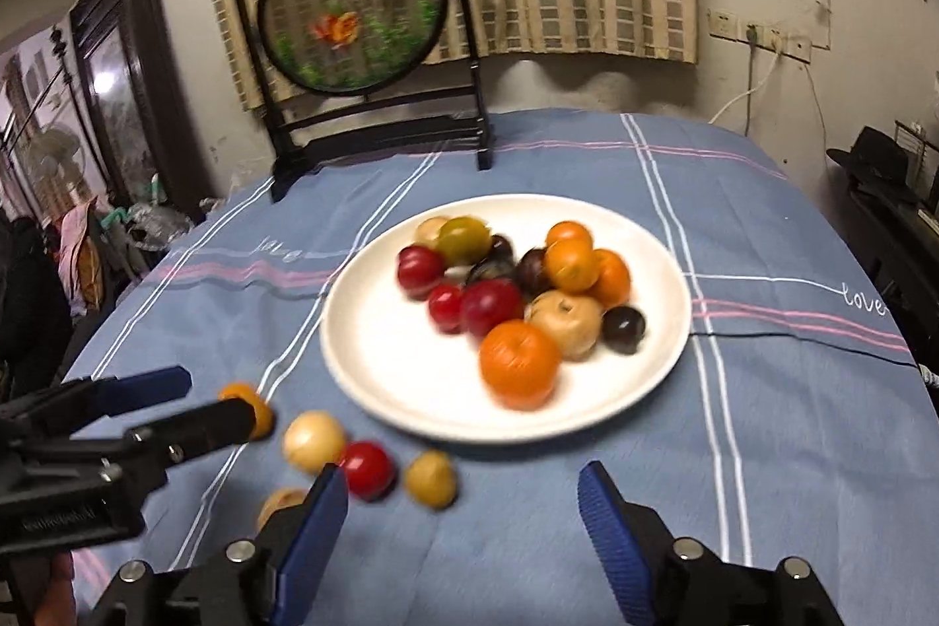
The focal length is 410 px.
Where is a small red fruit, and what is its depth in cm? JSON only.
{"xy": [367, 468], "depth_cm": 20.2}
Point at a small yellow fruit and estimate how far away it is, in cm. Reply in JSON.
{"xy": [429, 479], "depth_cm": 19.5}
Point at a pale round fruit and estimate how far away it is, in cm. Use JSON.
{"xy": [313, 440], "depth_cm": 21.0}
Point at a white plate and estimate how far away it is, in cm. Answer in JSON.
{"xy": [404, 383], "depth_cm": 25.9}
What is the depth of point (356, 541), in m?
0.195
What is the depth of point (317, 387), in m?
0.278
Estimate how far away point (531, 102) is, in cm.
99.4
